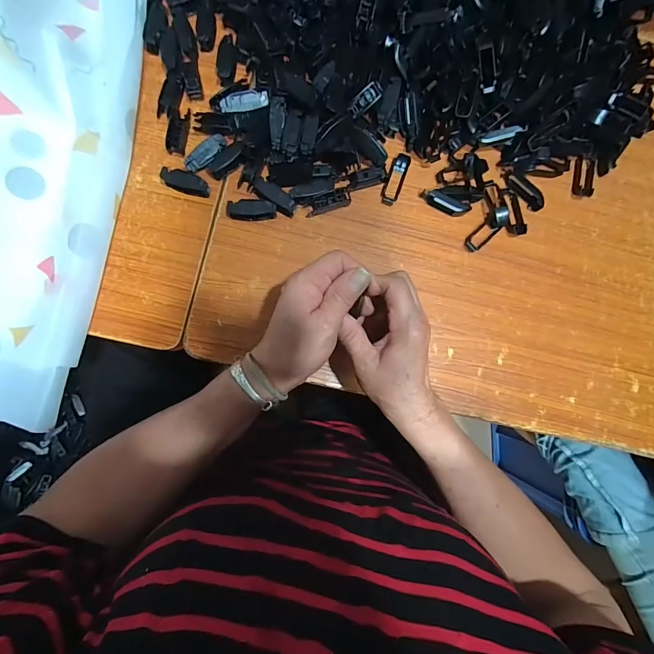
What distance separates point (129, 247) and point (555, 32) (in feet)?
1.648

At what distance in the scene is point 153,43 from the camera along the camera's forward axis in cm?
37.2

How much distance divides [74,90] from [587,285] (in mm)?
576

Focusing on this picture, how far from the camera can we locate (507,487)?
0.309 meters

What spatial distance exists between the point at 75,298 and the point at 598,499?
773 millimetres

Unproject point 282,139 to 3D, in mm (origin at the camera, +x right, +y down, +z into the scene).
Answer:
(-45, -192, 357)

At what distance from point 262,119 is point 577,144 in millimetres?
360

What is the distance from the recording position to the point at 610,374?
38.9cm

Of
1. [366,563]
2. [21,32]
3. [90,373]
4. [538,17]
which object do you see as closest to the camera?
[366,563]

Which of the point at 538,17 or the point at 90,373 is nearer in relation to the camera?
the point at 538,17

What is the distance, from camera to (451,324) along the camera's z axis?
15.04 inches

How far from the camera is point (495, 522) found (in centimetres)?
29.8

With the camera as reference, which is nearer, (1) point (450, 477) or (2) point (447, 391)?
(1) point (450, 477)

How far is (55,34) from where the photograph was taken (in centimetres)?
35.6

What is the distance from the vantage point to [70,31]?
1.170 feet

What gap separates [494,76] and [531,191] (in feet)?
0.413

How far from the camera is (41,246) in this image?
1.166 ft

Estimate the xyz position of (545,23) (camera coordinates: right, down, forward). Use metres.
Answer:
(0.231, -0.322, 0.371)

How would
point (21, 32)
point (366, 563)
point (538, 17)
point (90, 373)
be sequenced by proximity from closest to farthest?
point (366, 563) < point (21, 32) < point (538, 17) < point (90, 373)

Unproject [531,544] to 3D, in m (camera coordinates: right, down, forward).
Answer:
(0.172, 0.183, 0.294)

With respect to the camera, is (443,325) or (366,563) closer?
(366,563)

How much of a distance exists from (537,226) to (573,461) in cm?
42.8

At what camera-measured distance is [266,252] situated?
1.226 ft
